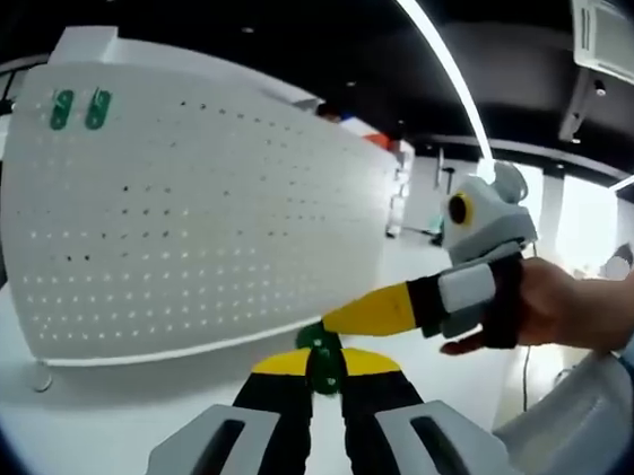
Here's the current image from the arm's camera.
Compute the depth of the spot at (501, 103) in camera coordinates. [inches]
90.0 in.
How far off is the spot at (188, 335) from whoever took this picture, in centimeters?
28.3 cm.
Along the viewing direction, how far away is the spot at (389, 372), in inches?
3.0 in.
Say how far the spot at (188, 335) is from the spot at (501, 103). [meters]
4.050 m.
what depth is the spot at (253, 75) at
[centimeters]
238.1 cm.
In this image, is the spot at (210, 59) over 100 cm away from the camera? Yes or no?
Yes.
